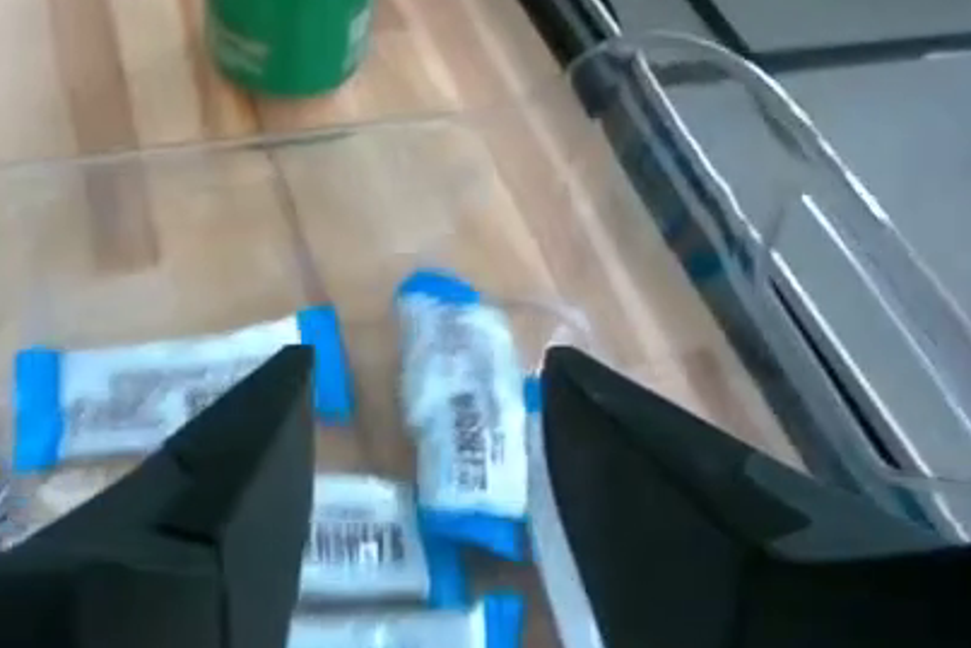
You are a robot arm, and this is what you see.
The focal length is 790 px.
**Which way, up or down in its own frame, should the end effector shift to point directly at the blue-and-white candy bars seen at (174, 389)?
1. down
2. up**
1

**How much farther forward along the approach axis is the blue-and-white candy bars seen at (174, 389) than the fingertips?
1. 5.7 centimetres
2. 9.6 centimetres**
2

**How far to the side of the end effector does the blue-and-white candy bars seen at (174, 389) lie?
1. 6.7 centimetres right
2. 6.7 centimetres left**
2

